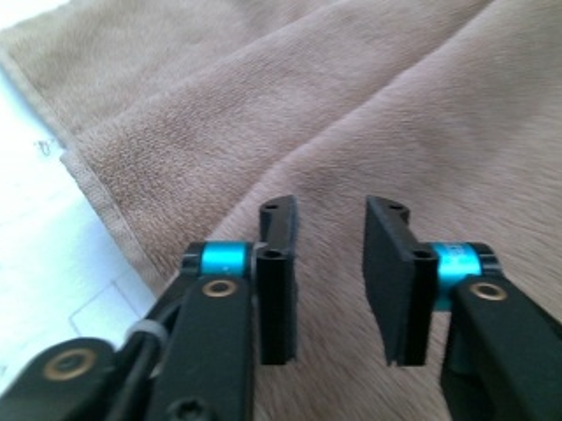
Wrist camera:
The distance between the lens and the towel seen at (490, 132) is 0.177 m.
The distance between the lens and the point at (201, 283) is 0.073 m.
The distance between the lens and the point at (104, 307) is 0.147 m.
